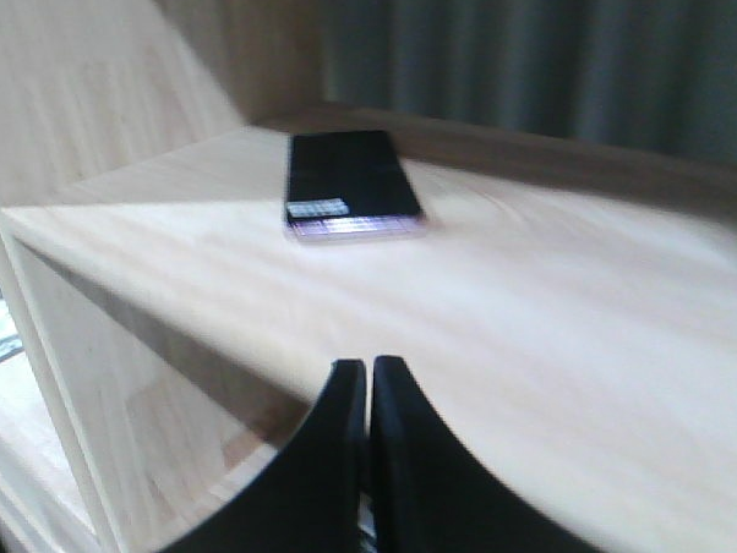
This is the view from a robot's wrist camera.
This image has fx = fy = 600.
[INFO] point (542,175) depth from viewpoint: 0.386 metres
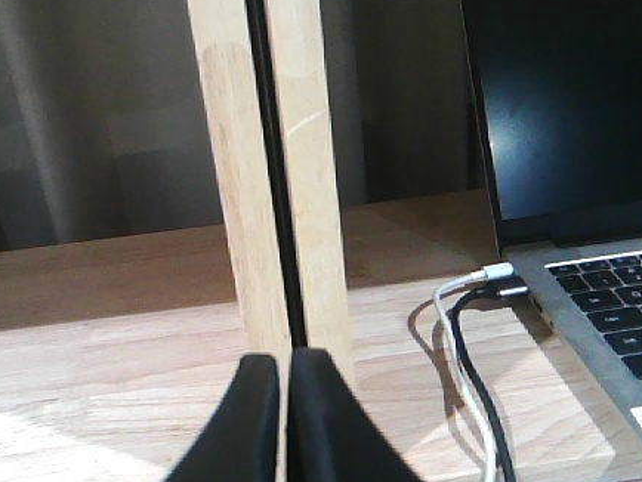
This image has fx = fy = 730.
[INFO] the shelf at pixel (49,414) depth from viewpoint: 0.390 metres
